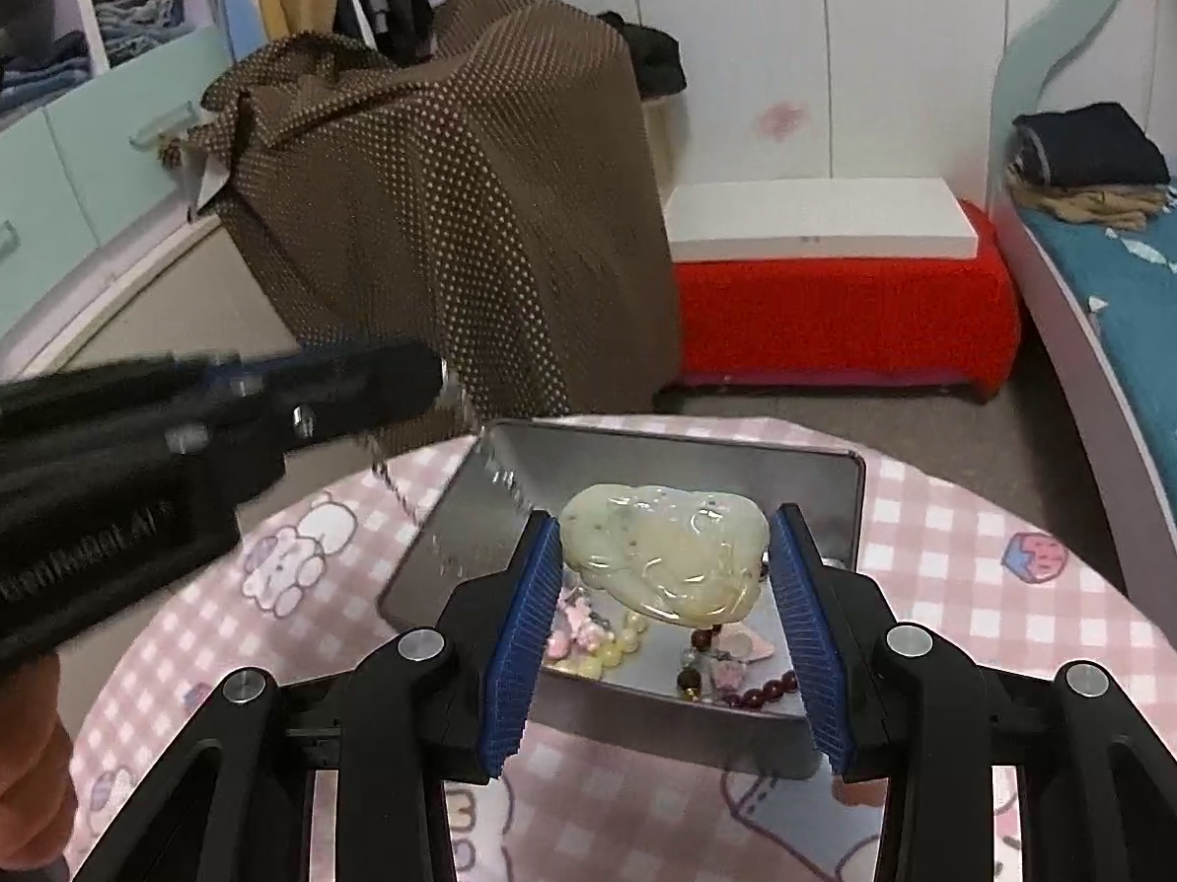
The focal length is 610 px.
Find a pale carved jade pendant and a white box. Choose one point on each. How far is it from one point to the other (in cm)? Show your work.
Pale carved jade pendant: pixel (661, 556), depth ≈ 11.8 cm
White box: pixel (822, 219), depth ≈ 116.8 cm
Difference in the image plane ≈ 49.0 cm
Depth difference = 116.8 - 11.8 = 105.0 cm
Total distance = sqrt(difference in the image plane^2 + depth difference^2) = sqrt(49.0^2 + 105.0^2) = 115.9 cm
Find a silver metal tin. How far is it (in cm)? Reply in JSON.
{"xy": [829, 477], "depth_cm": 20.5}
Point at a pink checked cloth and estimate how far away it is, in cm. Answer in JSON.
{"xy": [947, 566], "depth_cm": 22.6}
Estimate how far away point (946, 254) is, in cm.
106.3
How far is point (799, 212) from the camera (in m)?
1.203
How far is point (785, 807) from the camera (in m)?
0.167
